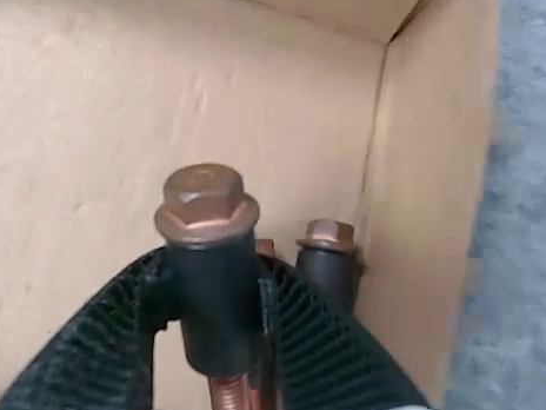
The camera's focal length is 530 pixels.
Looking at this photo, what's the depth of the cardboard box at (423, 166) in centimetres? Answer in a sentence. The cardboard box at (423, 166) sits about 16.2cm away.
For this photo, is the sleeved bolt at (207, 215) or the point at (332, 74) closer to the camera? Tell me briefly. The sleeved bolt at (207, 215).
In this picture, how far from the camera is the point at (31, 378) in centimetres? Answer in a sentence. It's roughly 8.9cm from the lens.
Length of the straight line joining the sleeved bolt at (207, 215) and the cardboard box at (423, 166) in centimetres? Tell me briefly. Best guess: 7.9cm.
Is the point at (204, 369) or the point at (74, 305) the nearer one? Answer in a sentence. The closer one is the point at (204, 369).
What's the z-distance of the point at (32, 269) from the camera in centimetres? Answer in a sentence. I'd say 16.6cm.
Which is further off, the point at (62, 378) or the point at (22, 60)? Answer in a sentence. I'd go with the point at (22, 60).
